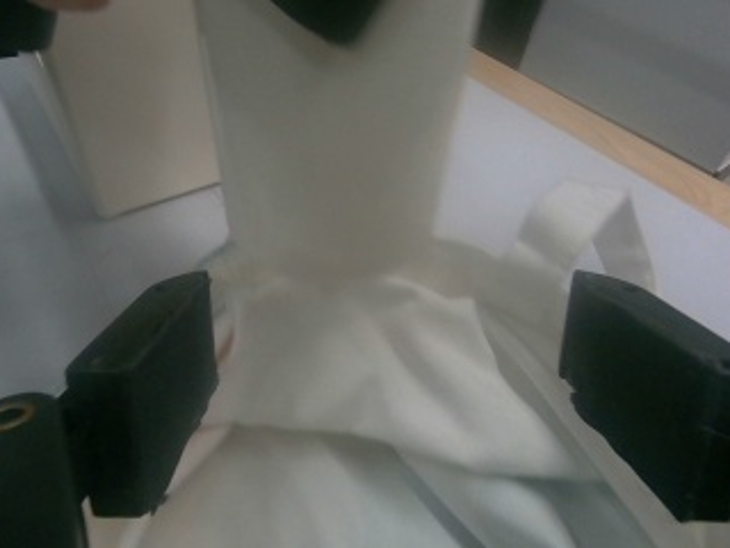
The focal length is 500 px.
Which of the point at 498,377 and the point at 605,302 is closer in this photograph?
the point at 605,302

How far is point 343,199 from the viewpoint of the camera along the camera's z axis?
0.665 feet

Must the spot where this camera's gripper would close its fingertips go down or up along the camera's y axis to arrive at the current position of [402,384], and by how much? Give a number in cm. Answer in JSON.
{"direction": "down", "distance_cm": 3.7}

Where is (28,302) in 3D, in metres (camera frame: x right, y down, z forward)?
(-0.180, 0.015, 0.256)

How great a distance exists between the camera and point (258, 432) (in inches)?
8.81

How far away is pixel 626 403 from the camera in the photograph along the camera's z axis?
0.083 meters

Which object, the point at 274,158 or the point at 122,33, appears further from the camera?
the point at 122,33

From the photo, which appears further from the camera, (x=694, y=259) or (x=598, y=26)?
(x=598, y=26)

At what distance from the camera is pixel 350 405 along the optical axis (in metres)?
0.194

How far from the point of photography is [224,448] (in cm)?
21.8

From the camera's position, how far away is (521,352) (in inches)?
8.18

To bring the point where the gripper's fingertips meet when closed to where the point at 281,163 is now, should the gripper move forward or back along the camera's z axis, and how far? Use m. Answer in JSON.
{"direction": "forward", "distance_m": 0.083}

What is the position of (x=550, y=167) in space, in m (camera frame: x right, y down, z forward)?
(0.148, -0.085, 0.402)

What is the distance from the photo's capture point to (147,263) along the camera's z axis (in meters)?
0.285

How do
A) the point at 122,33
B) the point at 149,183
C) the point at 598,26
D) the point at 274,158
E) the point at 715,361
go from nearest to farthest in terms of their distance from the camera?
1. the point at 715,361
2. the point at 274,158
3. the point at 122,33
4. the point at 149,183
5. the point at 598,26

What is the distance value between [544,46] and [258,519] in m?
1.931

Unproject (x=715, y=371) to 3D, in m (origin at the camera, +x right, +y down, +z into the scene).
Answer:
(0.047, 0.013, 0.068)

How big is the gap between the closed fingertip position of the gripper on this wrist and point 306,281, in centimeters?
11.2

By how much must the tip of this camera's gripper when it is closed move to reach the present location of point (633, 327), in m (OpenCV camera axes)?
(0.039, 0.002, -0.032)

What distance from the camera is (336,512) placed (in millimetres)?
205

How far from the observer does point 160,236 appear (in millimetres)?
301

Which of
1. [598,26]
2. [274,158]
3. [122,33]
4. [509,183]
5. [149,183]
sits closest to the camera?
[274,158]

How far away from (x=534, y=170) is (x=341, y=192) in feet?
0.816

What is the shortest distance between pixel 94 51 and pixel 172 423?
23.7 centimetres

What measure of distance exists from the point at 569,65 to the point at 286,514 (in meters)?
1.884

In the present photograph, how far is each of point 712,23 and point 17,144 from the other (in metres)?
1.694

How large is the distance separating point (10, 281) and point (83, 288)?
4.0 cm
